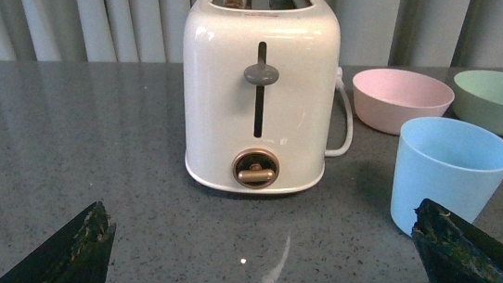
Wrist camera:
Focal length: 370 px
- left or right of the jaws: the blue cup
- Right.
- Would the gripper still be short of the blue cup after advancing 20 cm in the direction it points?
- No.
